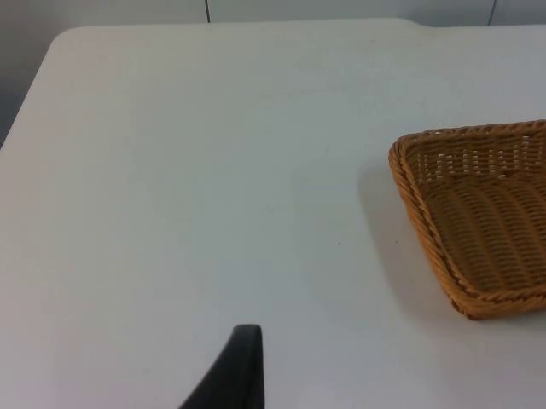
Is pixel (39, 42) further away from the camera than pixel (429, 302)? yes
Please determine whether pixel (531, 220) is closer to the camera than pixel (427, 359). no
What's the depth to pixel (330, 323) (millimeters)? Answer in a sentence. The estimated depth of pixel (330, 323) from the camera is 441 millimeters.
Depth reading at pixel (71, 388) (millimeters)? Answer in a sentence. Relative to the camera, pixel (71, 388) sits at a depth of 407 millimeters.
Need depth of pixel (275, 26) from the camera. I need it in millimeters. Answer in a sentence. The distance between the camera and pixel (275, 26) comes out to 761 millimeters.
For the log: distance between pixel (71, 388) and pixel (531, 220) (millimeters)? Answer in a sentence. The segment joining pixel (71, 388) and pixel (531, 220) has a length of 429 millimeters.
